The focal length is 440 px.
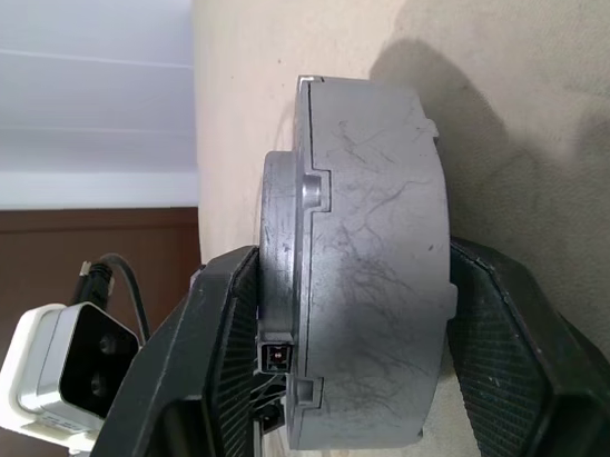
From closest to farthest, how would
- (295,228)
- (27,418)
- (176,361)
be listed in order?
(176,361), (295,228), (27,418)

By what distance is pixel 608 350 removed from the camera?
0.254ft

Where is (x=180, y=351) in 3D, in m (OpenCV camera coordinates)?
(-0.018, 0.018, 0.065)

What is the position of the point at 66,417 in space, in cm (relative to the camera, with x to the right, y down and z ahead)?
(-9.5, 7.5, 17.5)

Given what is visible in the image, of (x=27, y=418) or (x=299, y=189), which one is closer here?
(x=299, y=189)

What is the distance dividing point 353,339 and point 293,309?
0.014 metres

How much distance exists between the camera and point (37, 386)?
0.166m

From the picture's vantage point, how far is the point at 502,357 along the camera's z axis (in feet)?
0.221

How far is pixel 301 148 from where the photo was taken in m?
0.089

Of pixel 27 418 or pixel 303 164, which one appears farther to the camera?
pixel 27 418

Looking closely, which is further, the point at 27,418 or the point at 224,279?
the point at 27,418

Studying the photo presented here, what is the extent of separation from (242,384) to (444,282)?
39 mm

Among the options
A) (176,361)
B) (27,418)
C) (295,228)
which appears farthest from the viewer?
(27,418)

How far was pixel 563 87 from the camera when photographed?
0.264 feet

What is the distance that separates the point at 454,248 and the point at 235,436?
0.169 feet

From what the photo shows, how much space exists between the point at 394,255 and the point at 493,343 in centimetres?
2.1

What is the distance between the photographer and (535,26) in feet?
0.278

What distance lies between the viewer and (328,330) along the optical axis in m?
0.079

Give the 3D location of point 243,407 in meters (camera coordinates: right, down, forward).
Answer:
(-0.010, 0.030, 0.075)

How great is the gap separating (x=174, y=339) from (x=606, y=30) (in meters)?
0.088

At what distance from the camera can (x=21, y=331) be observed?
178 mm

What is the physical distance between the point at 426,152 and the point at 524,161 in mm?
23

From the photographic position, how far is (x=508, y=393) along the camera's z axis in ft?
0.219
